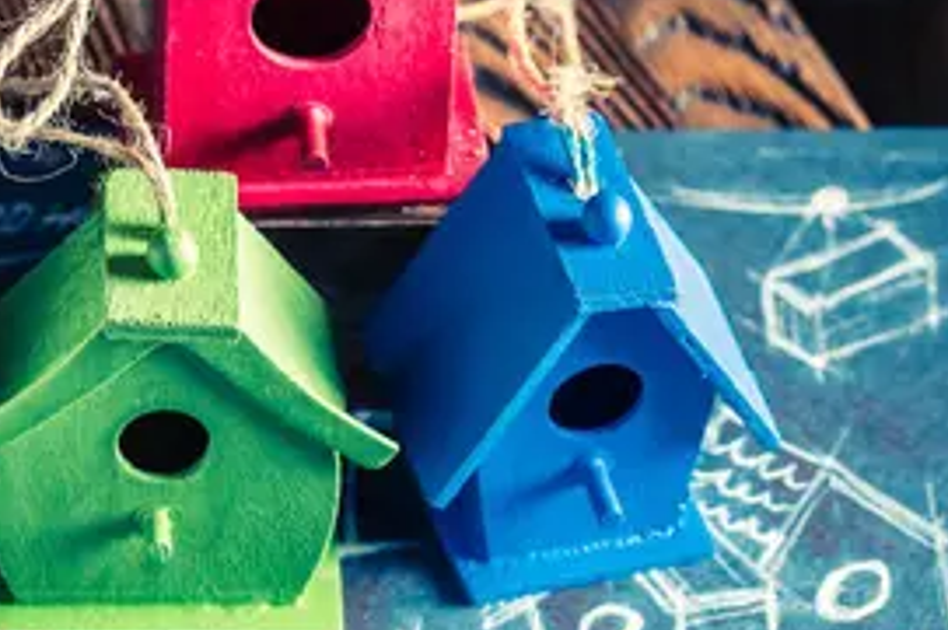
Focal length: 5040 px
straight-line distance the green birdhouse located at 162,435 to the twine hanging loop located at 75,29: 91 millimeters
depth to the green birdhouse located at 162,435: 976 millimeters
the spot at 131,554 range from camera: 956 millimeters
the blue birdhouse located at 557,372 distance from lens: 944 millimeters
estimated 3D distance, the spot at 498,390 to the blue birdhouse located at 557,372: 12 millimeters
